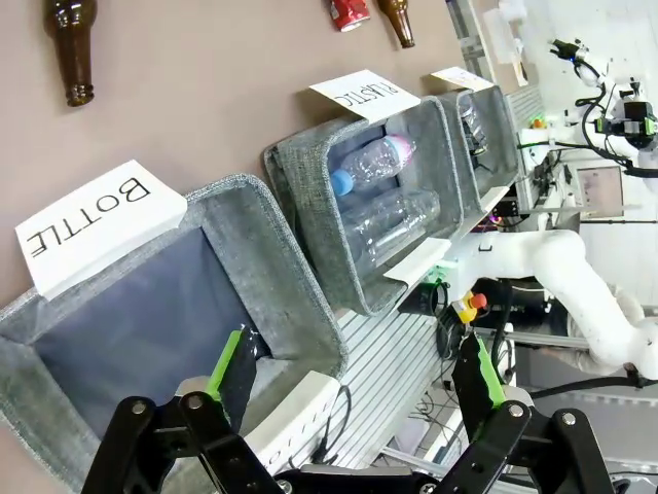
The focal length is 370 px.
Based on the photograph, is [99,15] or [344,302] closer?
[99,15]

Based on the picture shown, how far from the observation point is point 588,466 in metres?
0.068

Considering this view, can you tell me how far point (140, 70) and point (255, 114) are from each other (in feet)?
0.482

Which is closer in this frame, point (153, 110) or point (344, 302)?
point (153, 110)

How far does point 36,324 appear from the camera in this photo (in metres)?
0.234

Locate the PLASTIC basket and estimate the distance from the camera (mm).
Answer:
(309, 175), 382 mm

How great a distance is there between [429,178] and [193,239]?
417mm

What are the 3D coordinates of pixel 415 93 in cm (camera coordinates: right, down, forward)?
(15.4, -33.5, 65.7)

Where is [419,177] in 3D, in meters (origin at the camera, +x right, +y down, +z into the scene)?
(0.145, -0.154, 0.623)

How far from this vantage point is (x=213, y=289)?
1.236 ft

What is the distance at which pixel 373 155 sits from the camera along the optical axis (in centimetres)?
51.4

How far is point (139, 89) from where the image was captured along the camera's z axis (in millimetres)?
299

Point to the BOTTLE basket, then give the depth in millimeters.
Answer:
[256, 205], 324 millimeters

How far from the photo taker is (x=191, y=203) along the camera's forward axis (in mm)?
274

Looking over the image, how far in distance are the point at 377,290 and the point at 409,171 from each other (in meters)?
0.234

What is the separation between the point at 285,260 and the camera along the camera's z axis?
0.346 m

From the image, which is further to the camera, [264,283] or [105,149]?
[264,283]

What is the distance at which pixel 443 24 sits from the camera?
75.4 cm

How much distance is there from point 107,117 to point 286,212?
0.741 feet
